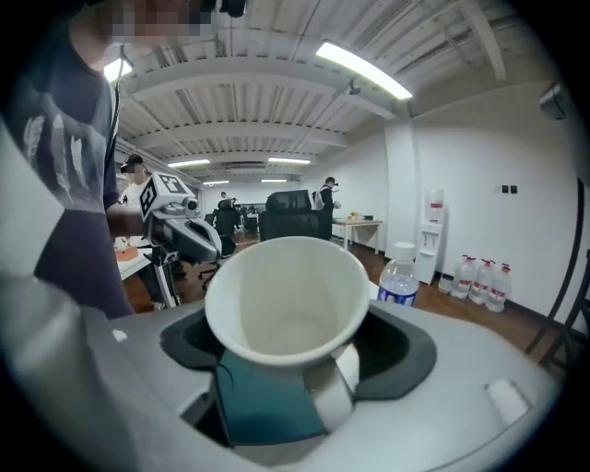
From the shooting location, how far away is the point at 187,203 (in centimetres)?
21.6

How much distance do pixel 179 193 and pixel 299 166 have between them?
5537mm

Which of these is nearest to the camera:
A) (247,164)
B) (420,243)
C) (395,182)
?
(420,243)

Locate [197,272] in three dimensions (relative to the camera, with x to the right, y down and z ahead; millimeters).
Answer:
(-1669, 725, 2104)

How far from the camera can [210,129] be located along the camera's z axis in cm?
229.2

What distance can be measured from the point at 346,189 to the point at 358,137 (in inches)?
53.14

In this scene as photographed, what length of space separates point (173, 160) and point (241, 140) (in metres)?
2.294

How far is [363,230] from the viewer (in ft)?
10.396

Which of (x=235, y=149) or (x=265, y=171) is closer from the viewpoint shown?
(x=235, y=149)

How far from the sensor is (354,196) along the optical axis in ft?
10.724

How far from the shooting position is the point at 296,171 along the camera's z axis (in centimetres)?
515.2

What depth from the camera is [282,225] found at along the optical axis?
3.229 ft

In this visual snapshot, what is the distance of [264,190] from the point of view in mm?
5190

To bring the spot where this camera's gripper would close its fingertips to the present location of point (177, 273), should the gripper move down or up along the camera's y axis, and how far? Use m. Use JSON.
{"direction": "down", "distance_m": 0.637}

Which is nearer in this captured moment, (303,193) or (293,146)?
(303,193)

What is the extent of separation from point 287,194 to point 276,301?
0.962m

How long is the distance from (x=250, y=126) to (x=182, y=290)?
3274 millimetres

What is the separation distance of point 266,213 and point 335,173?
3512mm

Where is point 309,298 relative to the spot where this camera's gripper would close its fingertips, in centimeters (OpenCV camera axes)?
(2.1, 0.5, 0.6)

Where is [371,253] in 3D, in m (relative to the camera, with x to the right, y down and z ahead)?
(1.743, 0.491, 2.849)

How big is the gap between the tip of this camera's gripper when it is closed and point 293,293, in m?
0.011

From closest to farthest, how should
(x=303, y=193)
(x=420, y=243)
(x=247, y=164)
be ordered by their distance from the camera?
1. (x=303, y=193)
2. (x=420, y=243)
3. (x=247, y=164)

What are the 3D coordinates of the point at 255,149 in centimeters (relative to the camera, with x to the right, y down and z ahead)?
(-118.1, -258.2, 396.6)

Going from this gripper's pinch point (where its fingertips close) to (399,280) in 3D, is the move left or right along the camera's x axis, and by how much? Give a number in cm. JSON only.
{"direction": "right", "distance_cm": 16.3}

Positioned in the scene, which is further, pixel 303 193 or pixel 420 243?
pixel 420 243

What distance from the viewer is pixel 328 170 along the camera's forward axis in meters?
4.074

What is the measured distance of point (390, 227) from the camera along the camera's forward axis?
7.327 ft
